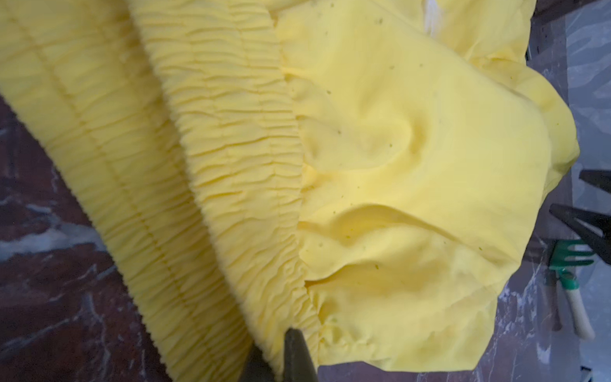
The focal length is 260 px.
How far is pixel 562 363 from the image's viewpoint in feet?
1.467

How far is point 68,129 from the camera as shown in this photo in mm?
76

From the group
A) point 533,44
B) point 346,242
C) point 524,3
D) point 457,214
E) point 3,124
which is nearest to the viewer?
point 3,124

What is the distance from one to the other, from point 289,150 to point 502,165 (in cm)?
15.3

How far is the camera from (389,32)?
0.128 metres

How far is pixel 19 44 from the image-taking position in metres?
0.069

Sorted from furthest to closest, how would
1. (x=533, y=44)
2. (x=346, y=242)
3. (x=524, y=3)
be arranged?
(x=533, y=44) → (x=524, y=3) → (x=346, y=242)

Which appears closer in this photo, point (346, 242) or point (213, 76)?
point (213, 76)

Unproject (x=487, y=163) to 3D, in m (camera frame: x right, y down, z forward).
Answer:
(0.112, -0.016, 0.176)

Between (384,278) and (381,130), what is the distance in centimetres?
6.9

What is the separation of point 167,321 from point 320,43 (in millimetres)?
119

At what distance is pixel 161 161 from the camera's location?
8.7cm

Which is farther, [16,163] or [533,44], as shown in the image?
[533,44]

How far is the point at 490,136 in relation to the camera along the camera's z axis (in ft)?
0.563

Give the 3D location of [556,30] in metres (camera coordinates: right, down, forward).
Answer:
(0.455, -0.275, 0.534)

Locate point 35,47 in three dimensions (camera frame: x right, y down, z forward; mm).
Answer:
(-82, -41, 71)

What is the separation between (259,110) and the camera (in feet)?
0.312

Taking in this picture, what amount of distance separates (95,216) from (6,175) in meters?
0.026

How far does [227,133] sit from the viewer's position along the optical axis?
0.087 metres

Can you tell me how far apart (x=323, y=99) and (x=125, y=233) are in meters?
0.095

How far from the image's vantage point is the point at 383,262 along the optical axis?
0.462ft

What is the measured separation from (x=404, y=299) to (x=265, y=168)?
95 millimetres

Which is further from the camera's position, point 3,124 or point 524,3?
point 524,3
